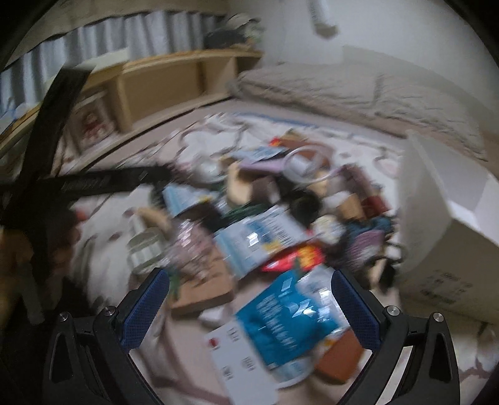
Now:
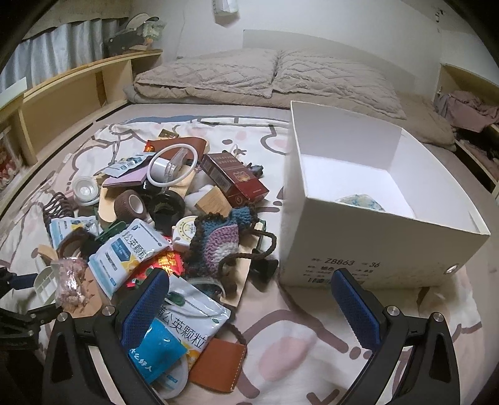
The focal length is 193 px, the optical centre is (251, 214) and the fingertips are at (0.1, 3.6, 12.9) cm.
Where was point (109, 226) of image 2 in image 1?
[241, 207]
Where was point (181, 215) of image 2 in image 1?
[318, 213]
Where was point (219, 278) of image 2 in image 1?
[359, 275]
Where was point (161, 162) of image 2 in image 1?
[301, 160]
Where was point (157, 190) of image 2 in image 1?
[291, 185]
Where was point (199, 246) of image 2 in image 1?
[345, 244]
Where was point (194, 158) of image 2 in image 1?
[331, 164]
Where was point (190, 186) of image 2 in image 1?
[325, 189]
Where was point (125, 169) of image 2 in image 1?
[257, 158]
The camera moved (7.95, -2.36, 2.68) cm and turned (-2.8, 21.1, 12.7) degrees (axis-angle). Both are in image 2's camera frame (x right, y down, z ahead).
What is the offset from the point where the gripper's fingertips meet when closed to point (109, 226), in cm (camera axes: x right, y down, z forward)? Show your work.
In image 1: (241, 207)
Lens distortion: too large to triangulate
Estimated depth ≈ 20.0 cm
Right of the camera ≈ -18.4 cm
Down from the camera ≈ 1.5 cm
From the fingertips = (right, down, depth) - fingertips = (-18.4, 1.5, 20.0) - (0.1, 3.6, 12.9) = (-18.5, -2.1, 7.1) cm
Is that point where the fingertips would close? no
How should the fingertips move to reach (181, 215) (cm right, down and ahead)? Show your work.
In image 1: (318, 213)
Lens distortion: too large to triangulate
Estimated depth ≈ 22.5 cm
Right of the camera ≈ -8.6 cm
Down from the camera ≈ 0.1 cm
From the fingertips = (right, down, depth) - fingertips = (-8.6, 0.1, 22.5) - (0.1, 3.6, 12.9) = (-8.7, -3.5, 9.6) cm
Is that point where the fingertips would close? no
